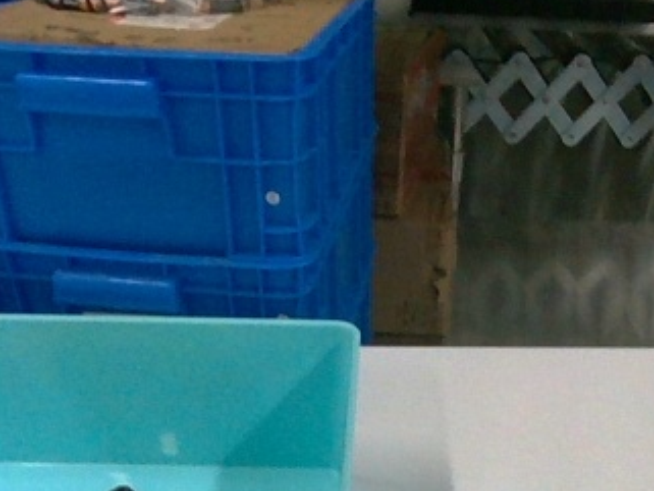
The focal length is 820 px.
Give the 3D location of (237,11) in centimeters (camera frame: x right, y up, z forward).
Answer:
(-8.4, 22.2, 82.8)

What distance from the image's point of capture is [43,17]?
2.527 feet

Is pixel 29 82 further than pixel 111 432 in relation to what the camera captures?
Yes

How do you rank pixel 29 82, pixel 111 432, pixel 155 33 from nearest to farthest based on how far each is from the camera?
pixel 111 432
pixel 29 82
pixel 155 33

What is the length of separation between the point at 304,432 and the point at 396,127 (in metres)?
0.619

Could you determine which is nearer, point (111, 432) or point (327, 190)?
point (111, 432)

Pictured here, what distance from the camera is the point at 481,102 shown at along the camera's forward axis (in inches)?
58.60

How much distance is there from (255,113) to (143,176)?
0.106 meters

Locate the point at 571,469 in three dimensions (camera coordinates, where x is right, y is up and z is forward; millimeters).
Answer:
(155, -142, 497)

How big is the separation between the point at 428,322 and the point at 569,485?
656 millimetres

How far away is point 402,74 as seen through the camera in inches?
40.31

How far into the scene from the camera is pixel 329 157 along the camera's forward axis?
723 millimetres

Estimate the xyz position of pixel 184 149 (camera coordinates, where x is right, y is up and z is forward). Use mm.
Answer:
(-106, 70, 639)

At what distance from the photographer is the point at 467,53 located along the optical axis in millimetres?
1492

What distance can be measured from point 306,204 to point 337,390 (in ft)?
0.741

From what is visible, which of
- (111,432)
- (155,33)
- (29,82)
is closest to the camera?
(111,432)

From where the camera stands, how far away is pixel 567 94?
1.510 meters

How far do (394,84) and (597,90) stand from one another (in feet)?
2.030

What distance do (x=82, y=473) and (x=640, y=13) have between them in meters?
1.400

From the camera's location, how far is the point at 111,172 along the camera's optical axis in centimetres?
65.8

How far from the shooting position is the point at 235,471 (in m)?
0.486

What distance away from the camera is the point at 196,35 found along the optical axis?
0.741 m

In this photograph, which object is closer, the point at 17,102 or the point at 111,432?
the point at 111,432
